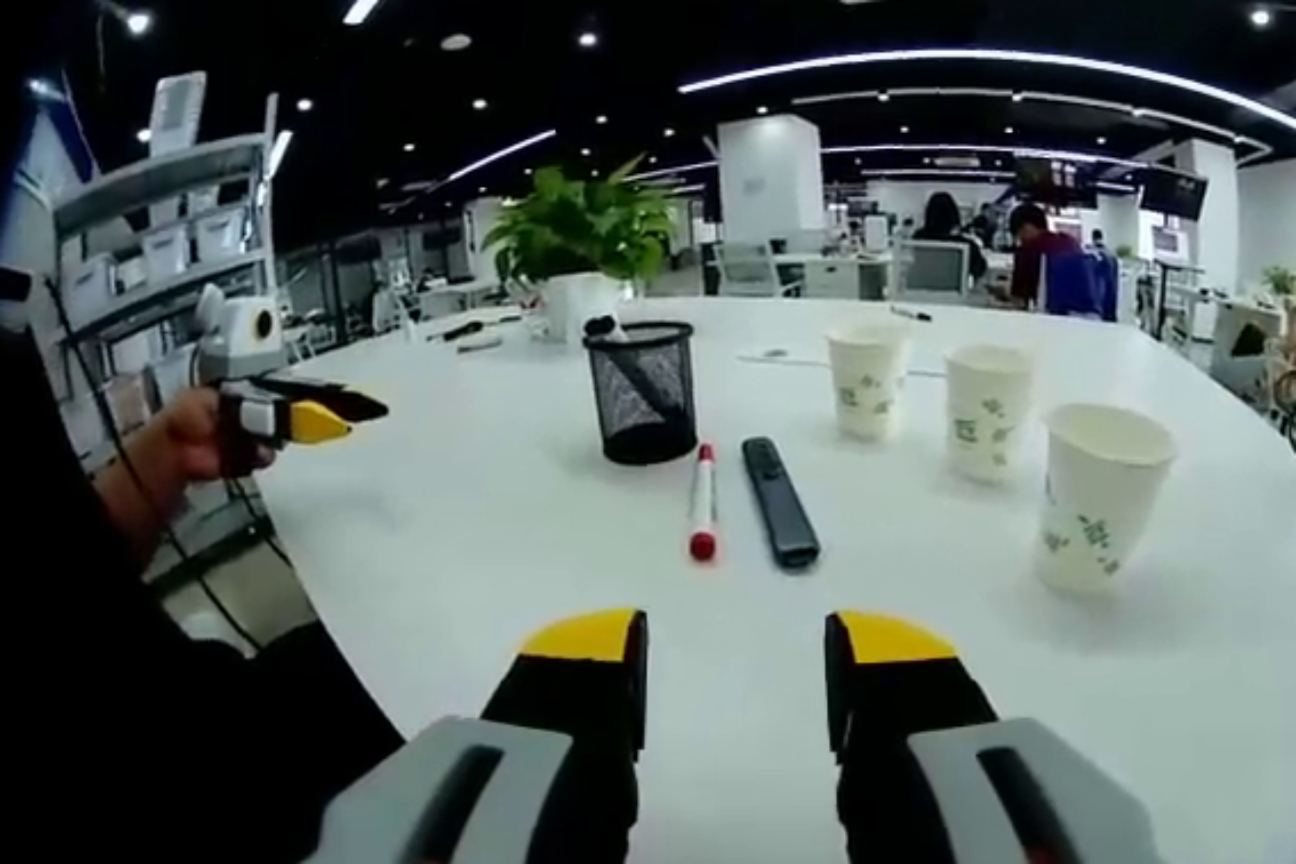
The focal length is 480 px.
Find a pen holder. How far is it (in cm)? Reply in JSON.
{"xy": [641, 371], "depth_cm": 34.8}
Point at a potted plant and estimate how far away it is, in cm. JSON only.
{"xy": [579, 238], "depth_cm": 76.0}
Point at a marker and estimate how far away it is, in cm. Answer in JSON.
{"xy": [700, 513], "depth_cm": 28.3}
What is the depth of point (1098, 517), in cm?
16.1
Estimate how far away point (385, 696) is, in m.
0.15
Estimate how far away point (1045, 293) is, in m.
1.94
